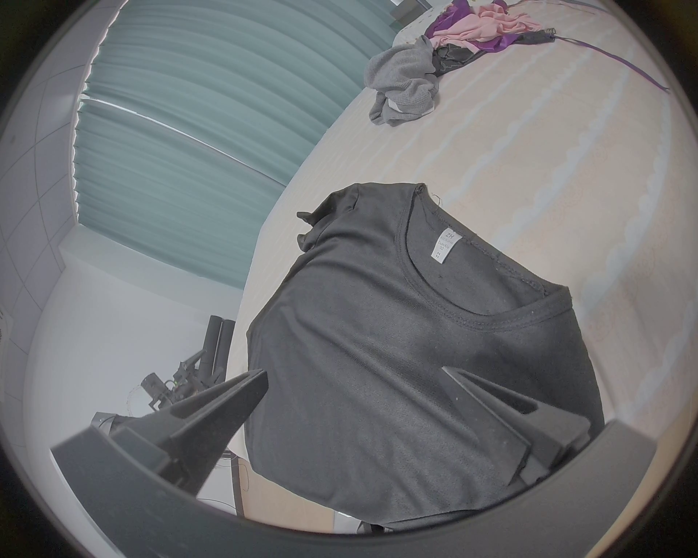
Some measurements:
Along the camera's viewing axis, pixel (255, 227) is 1.847 metres out.
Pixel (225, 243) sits 1.933 metres from the camera.
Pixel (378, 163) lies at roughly 0.316 metres from the camera.
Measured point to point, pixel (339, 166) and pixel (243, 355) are 0.682 metres apart.
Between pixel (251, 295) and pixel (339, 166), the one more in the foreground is pixel (339, 166).
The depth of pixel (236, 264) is 2.213 metres.
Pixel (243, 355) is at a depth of 0.577 metres.
